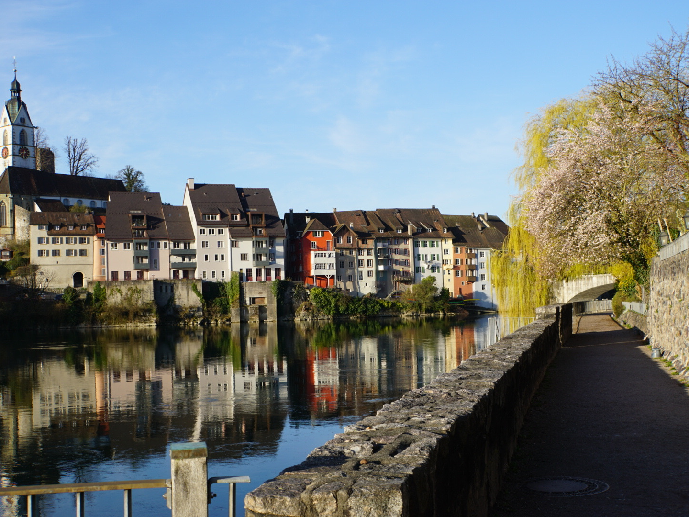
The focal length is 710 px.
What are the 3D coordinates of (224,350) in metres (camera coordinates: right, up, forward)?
(-7.55, -5.81, 44.96)

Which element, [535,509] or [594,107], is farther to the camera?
[594,107]

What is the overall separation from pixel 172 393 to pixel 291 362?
10791 millimetres

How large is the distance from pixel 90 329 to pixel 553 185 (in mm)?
61276

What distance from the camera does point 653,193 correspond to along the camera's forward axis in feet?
85.6

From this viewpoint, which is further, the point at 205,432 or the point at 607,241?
the point at 607,241

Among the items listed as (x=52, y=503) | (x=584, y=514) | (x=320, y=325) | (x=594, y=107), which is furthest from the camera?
(x=320, y=325)

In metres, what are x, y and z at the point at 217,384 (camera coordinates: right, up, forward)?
(-5.03, -4.99, 28.24)

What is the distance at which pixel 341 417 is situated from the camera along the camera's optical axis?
64.2ft

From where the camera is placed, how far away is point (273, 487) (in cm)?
393

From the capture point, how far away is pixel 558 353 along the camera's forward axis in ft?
71.8

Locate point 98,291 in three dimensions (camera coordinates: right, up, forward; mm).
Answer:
(-27376, -3701, 79405)

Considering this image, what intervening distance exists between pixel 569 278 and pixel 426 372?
14.0m

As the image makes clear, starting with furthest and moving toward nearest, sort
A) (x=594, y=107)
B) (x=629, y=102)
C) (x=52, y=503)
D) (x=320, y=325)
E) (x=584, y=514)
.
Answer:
(x=320, y=325) → (x=594, y=107) → (x=629, y=102) → (x=52, y=503) → (x=584, y=514)

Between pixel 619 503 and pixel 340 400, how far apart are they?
1652 centimetres

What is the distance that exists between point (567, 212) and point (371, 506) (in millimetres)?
25818

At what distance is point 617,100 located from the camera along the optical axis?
25.5 metres

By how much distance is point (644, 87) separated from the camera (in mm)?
23717

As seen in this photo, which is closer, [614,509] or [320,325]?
[614,509]

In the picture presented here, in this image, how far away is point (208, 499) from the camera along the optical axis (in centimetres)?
457

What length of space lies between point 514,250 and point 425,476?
35389 mm

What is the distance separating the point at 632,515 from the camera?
6.19 metres

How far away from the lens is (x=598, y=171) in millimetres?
26874
